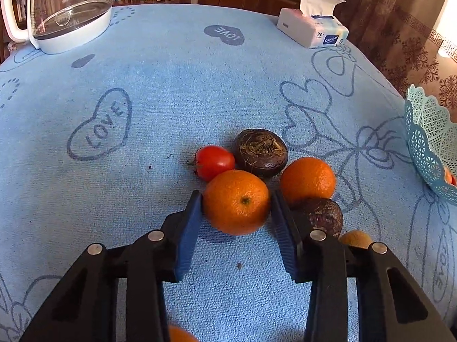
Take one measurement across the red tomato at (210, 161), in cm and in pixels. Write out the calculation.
Actual size ≈ 2.6 cm
Opposite edges: (195, 169), (230, 152)
Size in the image = √((230 - 195)² + (169 - 152)²) = 39 px
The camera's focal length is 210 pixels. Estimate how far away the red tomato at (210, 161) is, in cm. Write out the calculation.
Depth = focal length × actual size / size in the image = 210 × 2.6 / 39 = 14.0 cm
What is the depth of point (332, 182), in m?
0.13
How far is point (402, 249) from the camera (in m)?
0.13
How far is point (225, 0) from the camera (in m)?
1.06
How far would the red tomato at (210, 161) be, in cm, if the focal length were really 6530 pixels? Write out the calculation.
Depth = focal length × actual size / size in the image = 6530 × 2.6 / 39 = 435.3 cm
